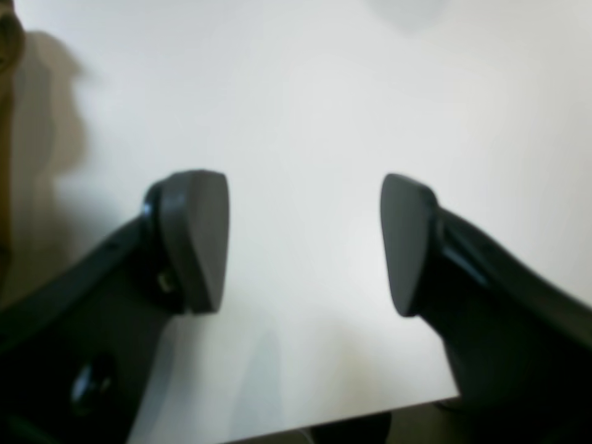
1. Would you say point (x=38, y=48) lies more than 0.1 m from where the camera is? Return JSON.
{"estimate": true}
2. Give me the range from the camera to point (x=271, y=322). Use m. Return JSON.
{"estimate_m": 0.17}
3. How far are point (x=38, y=48) and point (x=5, y=187) from each other? Use m. Return JSON.
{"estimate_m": 0.07}
4. Checking: how far is point (x=269, y=156) from my camera right now? Use m. Return JSON.
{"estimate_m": 0.19}
5. How much distance separates the camera from point (x=523, y=198)? Use m. Return JSON.
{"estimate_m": 0.23}
6. Point (x=268, y=197) — depth? Use m. Return JSON.
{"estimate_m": 0.19}
